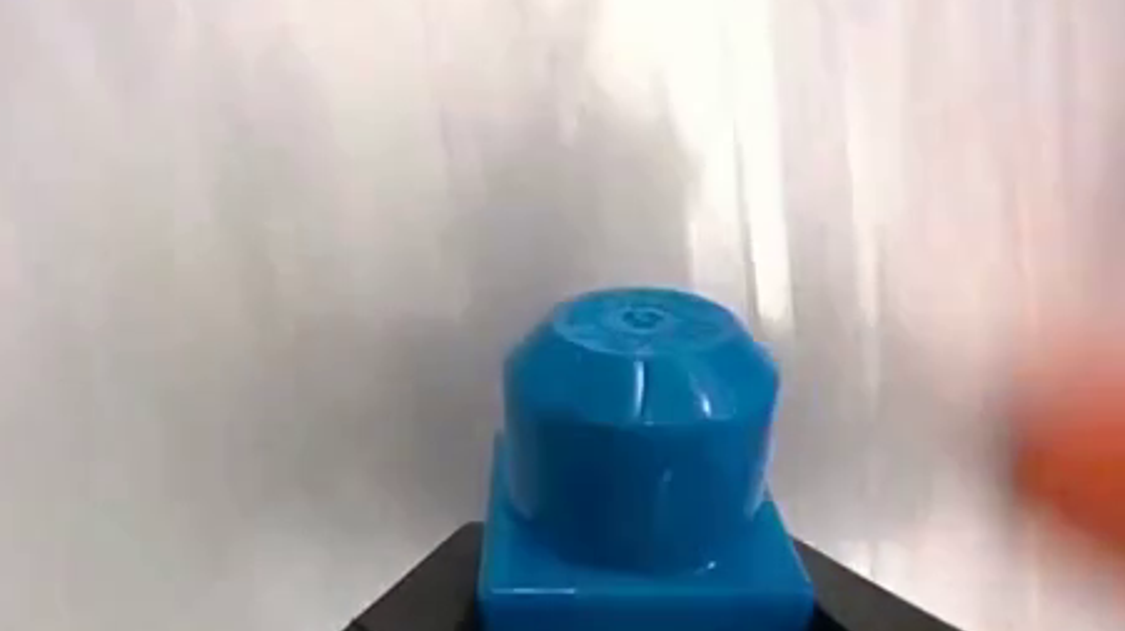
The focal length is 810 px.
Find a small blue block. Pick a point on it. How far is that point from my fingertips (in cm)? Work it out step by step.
Where the fingertips would meet: at (609, 569), depth ≈ 10.9 cm
Small blue block: at (634, 582), depth ≈ 7.5 cm
Forward = object depth - fingertip depth = 7.5 - 10.9 = -3.4 cm
Right of the fingertips ≈ -0.1 cm
Down from the fingertips ≈ -0.5 cm
Total distance = sqrt(forward^2 + right^2 + down^2) = sqrt((-3.4)^2 + (-0.1)^2 + (-0.5)^2) = 3.4 cm
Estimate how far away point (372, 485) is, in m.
0.12
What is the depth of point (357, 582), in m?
0.13
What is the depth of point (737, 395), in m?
0.07
